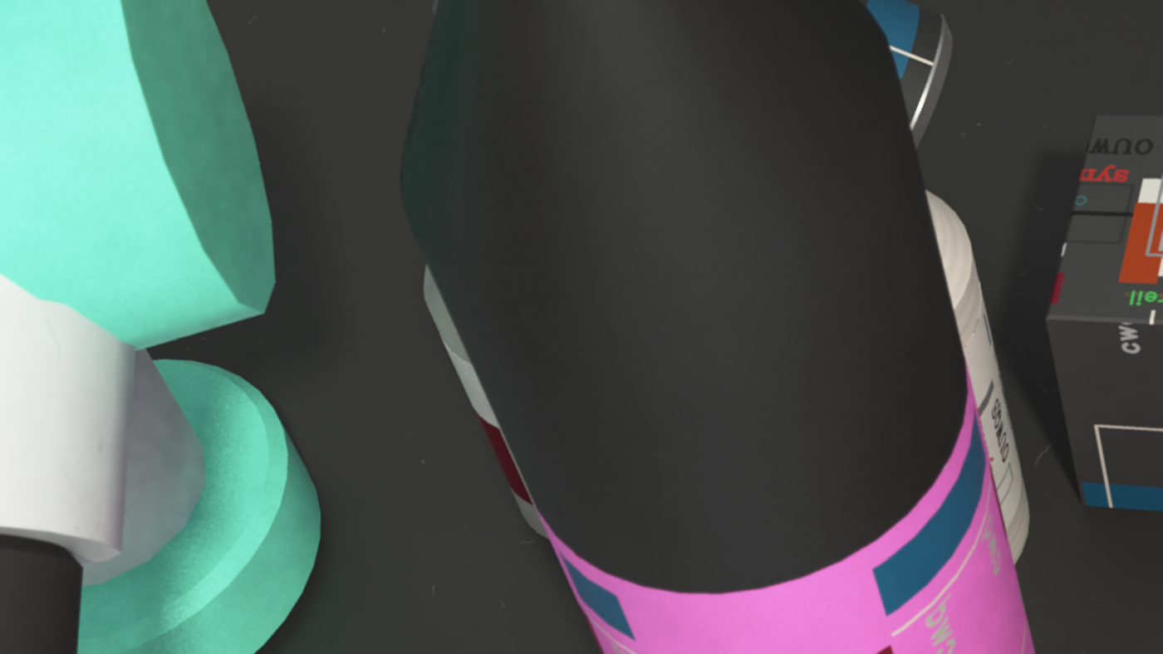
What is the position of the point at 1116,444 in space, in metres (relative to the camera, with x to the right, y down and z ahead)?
(0.132, 0.029, 0.618)

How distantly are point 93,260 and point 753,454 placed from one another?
0.388 feet

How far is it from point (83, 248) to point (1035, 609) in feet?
0.950

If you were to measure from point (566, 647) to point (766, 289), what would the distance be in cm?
26.9

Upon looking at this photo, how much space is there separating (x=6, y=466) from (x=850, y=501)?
0.147 meters

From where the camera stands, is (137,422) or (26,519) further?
(137,422)

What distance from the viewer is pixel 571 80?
390 mm

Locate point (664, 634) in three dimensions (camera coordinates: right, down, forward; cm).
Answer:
(1.6, 5.8, 47.2)

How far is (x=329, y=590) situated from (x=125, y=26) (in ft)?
0.964

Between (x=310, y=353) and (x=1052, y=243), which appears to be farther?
(x=310, y=353)

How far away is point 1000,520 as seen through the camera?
0.504 metres

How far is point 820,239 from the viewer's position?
0.404m

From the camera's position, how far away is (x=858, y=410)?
0.433 metres

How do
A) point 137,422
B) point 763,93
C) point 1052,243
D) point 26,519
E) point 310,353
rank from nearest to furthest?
point 763,93 → point 26,519 → point 137,422 → point 1052,243 → point 310,353

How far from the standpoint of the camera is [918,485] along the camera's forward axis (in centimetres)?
45.6

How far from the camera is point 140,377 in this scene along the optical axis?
2.126ft

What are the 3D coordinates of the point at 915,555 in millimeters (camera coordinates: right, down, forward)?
(62, 42, 465)

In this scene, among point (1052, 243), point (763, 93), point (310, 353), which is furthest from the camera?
point (310, 353)

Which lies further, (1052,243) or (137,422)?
(1052,243)

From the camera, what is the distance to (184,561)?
0.663 meters

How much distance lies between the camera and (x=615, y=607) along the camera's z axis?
476mm

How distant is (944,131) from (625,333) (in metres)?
0.361

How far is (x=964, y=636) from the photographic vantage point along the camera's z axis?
49.1cm
